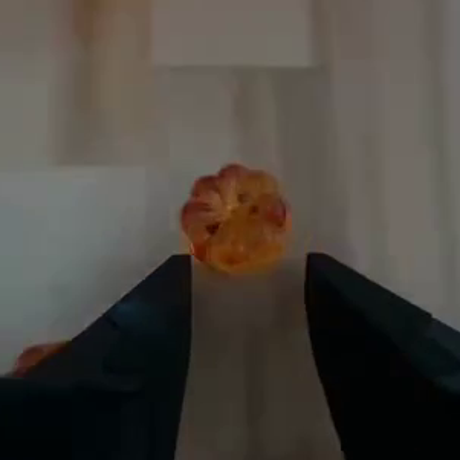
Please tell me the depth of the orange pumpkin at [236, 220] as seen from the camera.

10.7 cm

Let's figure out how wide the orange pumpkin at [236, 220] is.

2.4 cm

